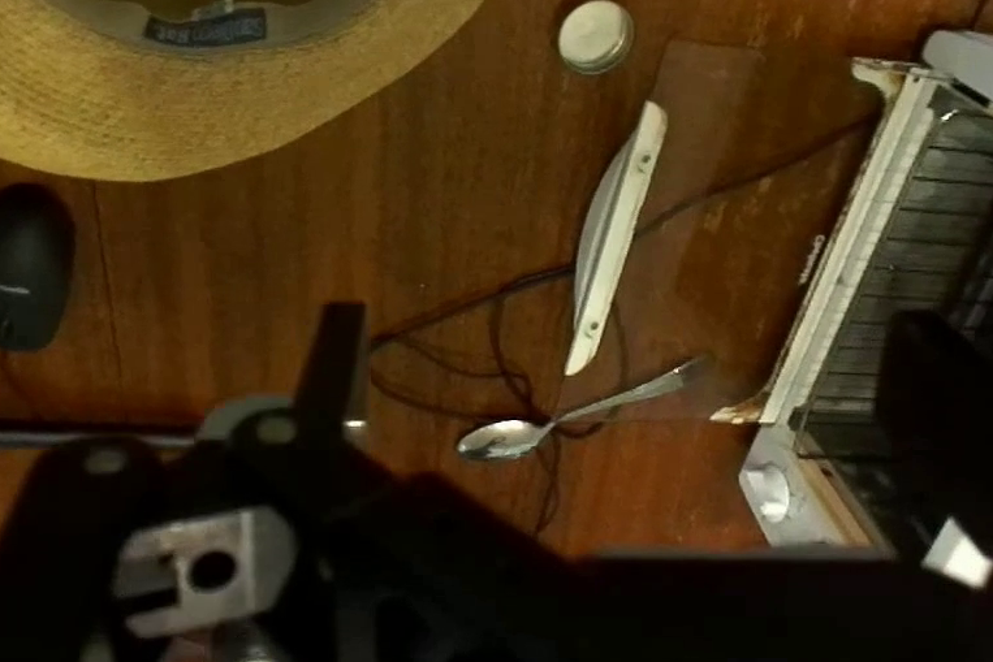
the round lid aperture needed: 5 cm
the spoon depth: 70 cm
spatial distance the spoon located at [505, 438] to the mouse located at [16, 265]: 35 cm
